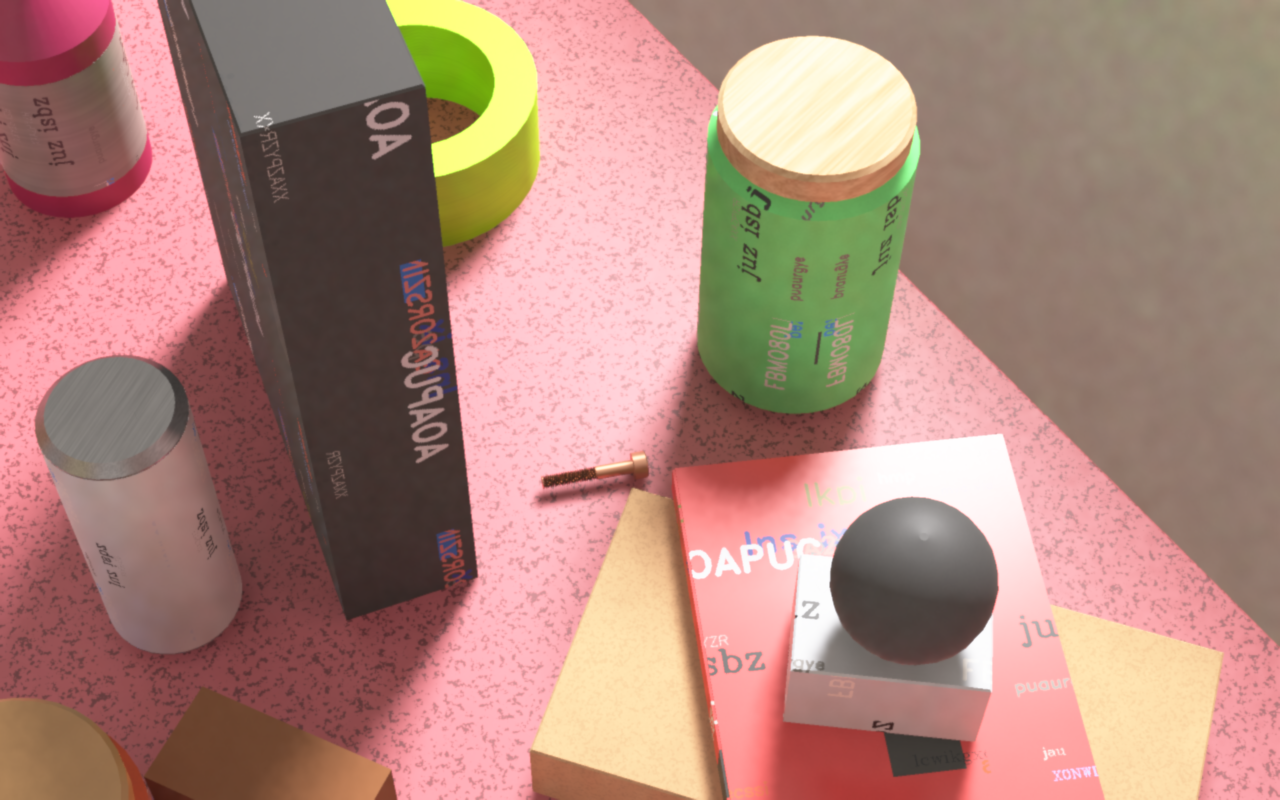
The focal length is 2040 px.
How far does the can near (141,501) sit from the jar near (804,222)? Measure in cm. No need to be exact. Answer in JSON.
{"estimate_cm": 26}
Is the box near (337,274) nearer to the point the photo was taken from than the spot at (1008,654)? Answer in JSON.
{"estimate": true}
Which is more close to camera, the spot at (243,529) or the can near (141,501)? Answer in JSON.
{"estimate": "can near (141,501)"}
What distance separates the bolt near (601,471) from the camera? Measure in cm. No need to be exact. Answer in JSON.
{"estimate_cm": 84}
how far is it the bolt near (601,471) to the box near (337,274)
Measure in cm. No need to be exact. Answer in JSON.
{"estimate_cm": 23}
Depth estimate for the jar near (804,222), please. Measure in cm. No need to be exact. Answer in JSON.
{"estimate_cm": 76}
